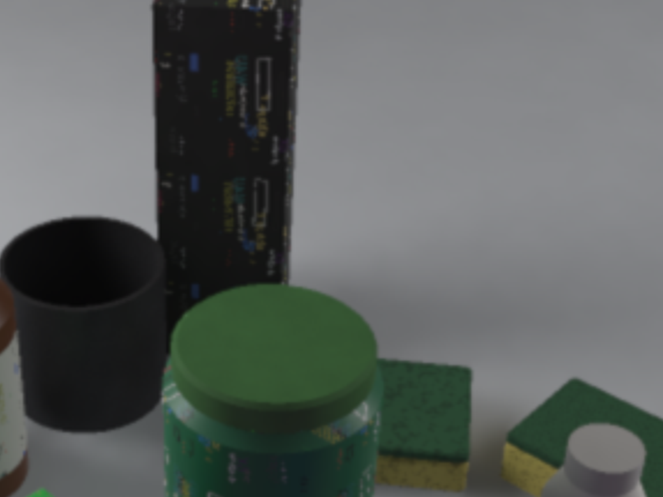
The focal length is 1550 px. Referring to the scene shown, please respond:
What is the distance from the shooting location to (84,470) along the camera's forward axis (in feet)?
2.472

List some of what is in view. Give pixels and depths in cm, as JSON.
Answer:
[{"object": "mug", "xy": [93, 345], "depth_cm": 74.6}]

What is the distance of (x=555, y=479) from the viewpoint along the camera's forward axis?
2.133 feet

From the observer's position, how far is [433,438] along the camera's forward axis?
750mm

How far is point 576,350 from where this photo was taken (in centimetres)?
85.6

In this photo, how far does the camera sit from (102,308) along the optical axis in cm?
73.6

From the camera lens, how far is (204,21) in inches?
28.49
